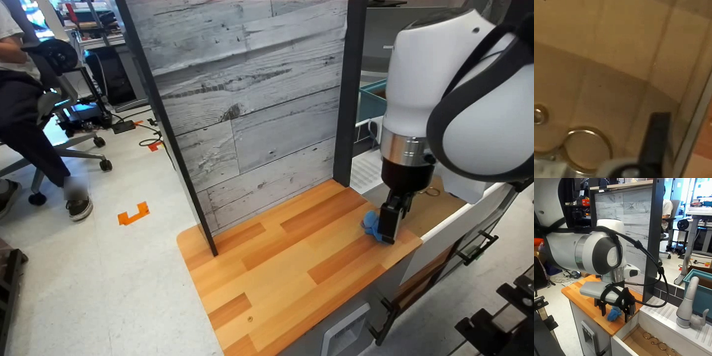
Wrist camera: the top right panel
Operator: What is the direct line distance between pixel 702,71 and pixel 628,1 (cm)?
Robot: 6
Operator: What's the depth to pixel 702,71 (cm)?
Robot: 29
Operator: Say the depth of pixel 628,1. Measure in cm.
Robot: 29
